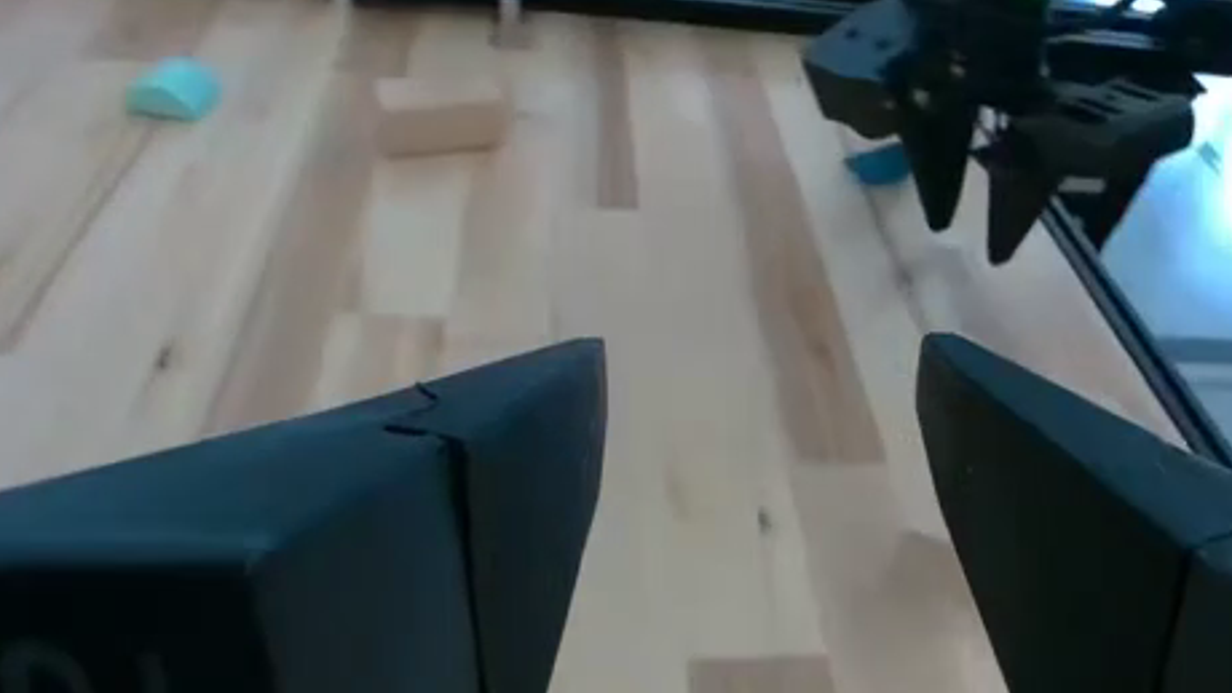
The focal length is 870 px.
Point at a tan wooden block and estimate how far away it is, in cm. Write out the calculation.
Location: (437, 119)
Opposite edges: (378, 117), (507, 117)
Span in pixels = 507 − 378 = 129 px
True span ≈ 6.5 cm
Distance = focal length × true span ÷ span in pixels = 870 × 6.5 ÷ 129 = 43.8 cm
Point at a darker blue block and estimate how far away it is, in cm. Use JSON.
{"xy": [879, 161], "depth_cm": 49.9}
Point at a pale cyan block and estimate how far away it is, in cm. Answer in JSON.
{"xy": [170, 89], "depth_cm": 44.0}
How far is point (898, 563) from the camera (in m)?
0.31
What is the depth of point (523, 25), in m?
0.58
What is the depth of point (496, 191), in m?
0.44
